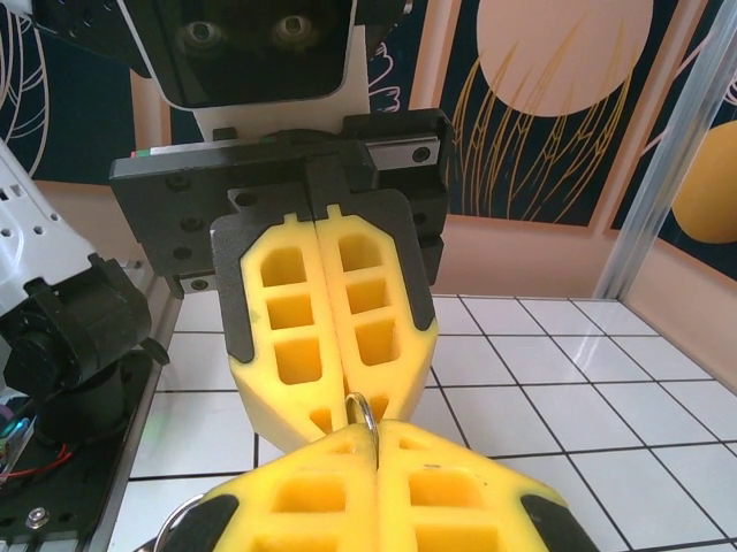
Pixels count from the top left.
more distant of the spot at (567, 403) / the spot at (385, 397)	The spot at (567, 403).
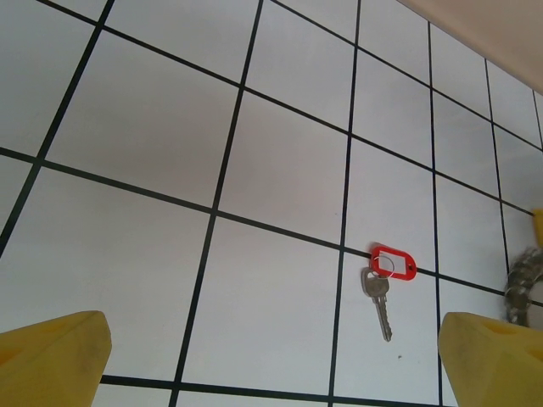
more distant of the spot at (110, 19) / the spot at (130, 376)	The spot at (110, 19).
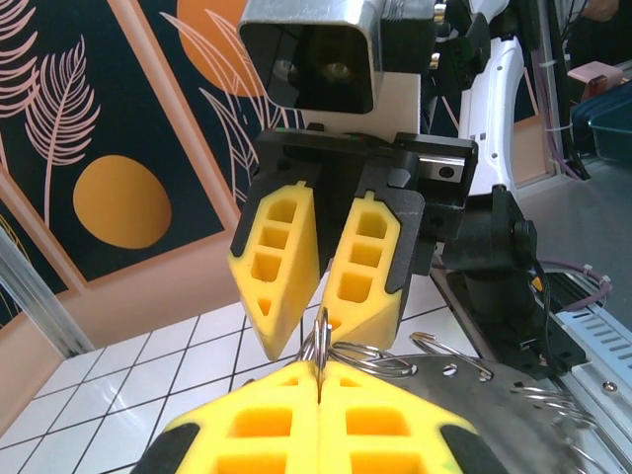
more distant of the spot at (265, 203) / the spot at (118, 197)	The spot at (118, 197).
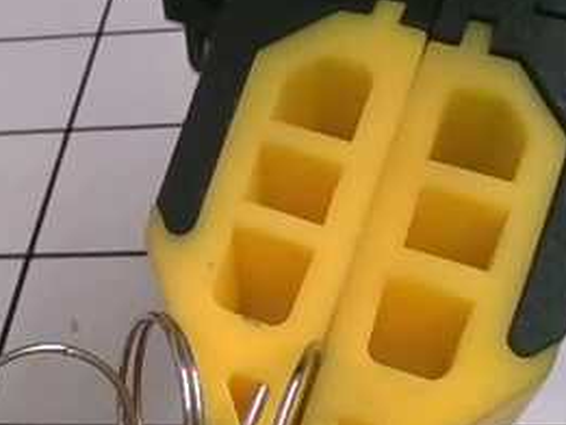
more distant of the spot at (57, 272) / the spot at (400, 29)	The spot at (57, 272).
